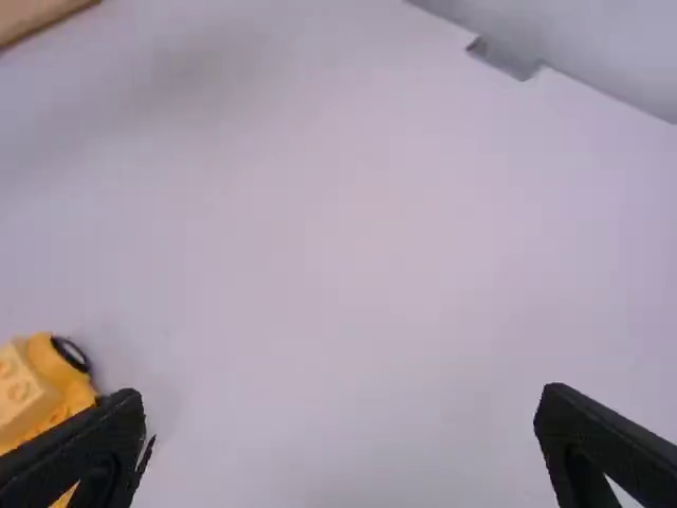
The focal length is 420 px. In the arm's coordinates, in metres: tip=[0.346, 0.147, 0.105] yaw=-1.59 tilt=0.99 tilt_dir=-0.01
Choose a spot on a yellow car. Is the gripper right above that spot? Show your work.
Yellow car: at (46, 381)
Going straight down, the gripper lands at: (349, 462)
Error right in the picture ~ -0.154 m
Error up in the picture ~ 0.034 m
Picture right, in the arm's axes = (cos(yaw), sin(yaw)) = (cos(-1.59), sin(-1.59)) = (-0.019, -1.000)
Picture up, in the arm's axes = (-sin(yaw), cos(yaw)) = (1.000, -0.019)
Move = error right * picture right + error up * picture up = -0.154 * (-0.019, -1.000) + 0.034 * (1.000, -0.019) = (0.037, 0.153) m
Goal = tip + move = (0.346, 0.147) + (0.037, 0.153) = (0.383, 0.300) m
Distance to move = sqrt(0.037**2 + 0.153**2) = 0.157 m
Lined up (within 0.02 m)? 0.157 >= 0.02, so no
